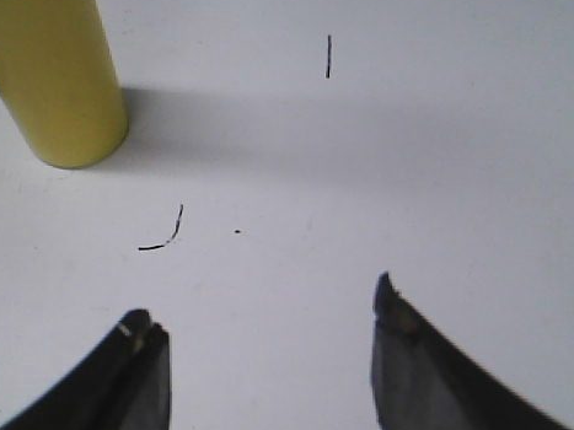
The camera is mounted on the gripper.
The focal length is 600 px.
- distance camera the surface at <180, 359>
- Roughly 31 centimeters
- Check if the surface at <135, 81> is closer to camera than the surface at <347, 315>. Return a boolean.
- False
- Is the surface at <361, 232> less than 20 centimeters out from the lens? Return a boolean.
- False
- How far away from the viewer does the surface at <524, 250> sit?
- Roughly 35 centimeters
